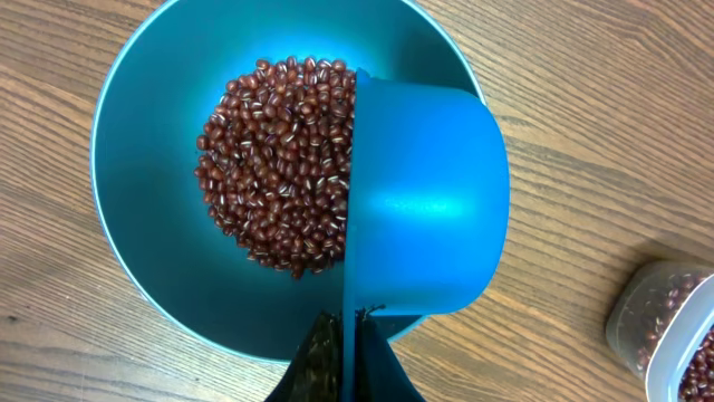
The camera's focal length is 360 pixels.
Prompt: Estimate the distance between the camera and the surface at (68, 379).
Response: It's 10.5 in away.

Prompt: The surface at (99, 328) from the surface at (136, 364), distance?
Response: 1.5 in

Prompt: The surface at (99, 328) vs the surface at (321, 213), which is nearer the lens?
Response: the surface at (321, 213)

